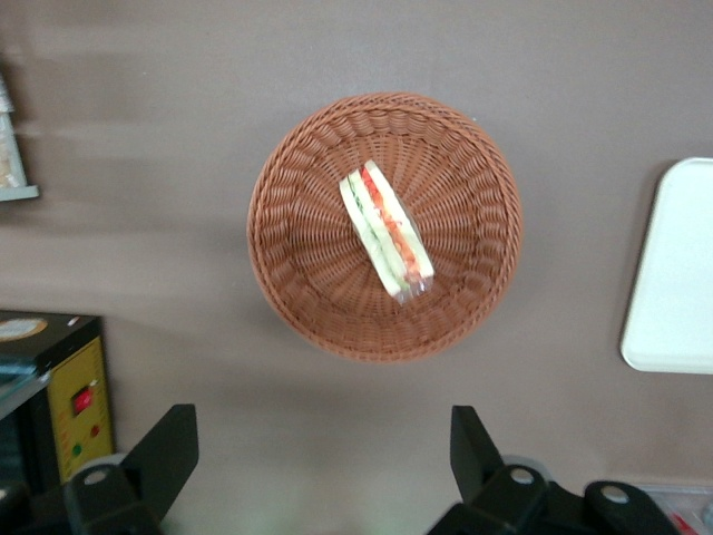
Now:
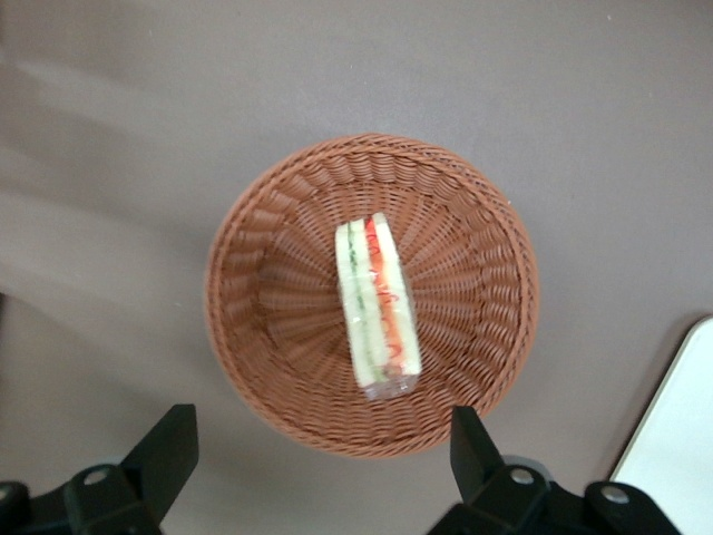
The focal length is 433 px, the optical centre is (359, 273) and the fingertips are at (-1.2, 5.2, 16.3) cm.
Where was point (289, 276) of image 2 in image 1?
[313, 235]
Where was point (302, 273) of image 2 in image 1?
[323, 229]
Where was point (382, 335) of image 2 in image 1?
[397, 253]
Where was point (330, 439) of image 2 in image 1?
[384, 353]
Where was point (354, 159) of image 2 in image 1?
[336, 124]
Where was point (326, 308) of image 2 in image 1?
[351, 251]
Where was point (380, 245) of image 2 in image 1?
[377, 186]
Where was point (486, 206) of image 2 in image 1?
[452, 129]
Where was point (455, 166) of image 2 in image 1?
[417, 104]
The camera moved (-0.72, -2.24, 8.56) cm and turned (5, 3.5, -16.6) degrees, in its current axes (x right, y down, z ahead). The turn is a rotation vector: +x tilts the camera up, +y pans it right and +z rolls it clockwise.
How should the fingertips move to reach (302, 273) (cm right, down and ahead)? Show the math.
Same point in image 1: (323, 229)
Lens distortion: small
Without the rotation = (323, 229) rotated by (-5, -3.5, 16.6) degrees = (306, 254)
Parallax in y = 254 - 273 = -19 px
Pixels from centre = 254 - 273 = -19 px
Depth = (focal length · move down - pixels from centre · move ahead) / parallax = (433 · (-2.24) - (-19) · 8.56) / (-19) = (-969.92 - (-162.64)) / (-19) = -807.28 / (-19) = 42.5 cm
Right of the camera = (x - centre x) · depth / focal length = (302 - 359) · 42.5 / 433 = -5.6 cm
Down from the camera = (y - centre y) · depth / focal length = (273 - 273) · 42.5 / 433 = 0.0 cm
Offset = (right, down, depth) - fingertips = (-5.6, 0.0, 42.5) - (-1.2, 5.2, 16.3) = (-4.4, -5.2, 26.2) cm
If I closed now, would that point be between the fingertips? no
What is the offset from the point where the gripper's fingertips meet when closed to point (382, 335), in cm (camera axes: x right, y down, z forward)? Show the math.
Same point in image 1: (397, 253)
Lens distortion: small
Without the rotation = (397, 253) rotated by (-5, -3.5, 16.6) degrees = (370, 298)
Parallax in y = 298 - 335 = -37 px
Pixels from centre = 298 - 273 = 25 px
Depth = (focal length · move down - pixels from centre · move ahead) / parallax = (433 · (-2.24) - 25 · 8.56) / (-37) = (-969.92 - 214) / (-37) = -1183.92 / (-37) = 32.0 cm
Right of the camera = (x - centre x) · depth / focal length = (382 - 359) · 32.0 / 433 = 1.7 cm
Down from the camera = (y - centre y) · depth / focal length = (335 - 273) · 32.0 / 433 = 4.6 cm
Offset = (right, down, depth) - fingertips = (1.7, 4.6, 32.0) - (-1.2, 5.2, 16.3) = (2.9, -0.6, 15.7) cm
If I closed now, would that point be between the fingertips? no
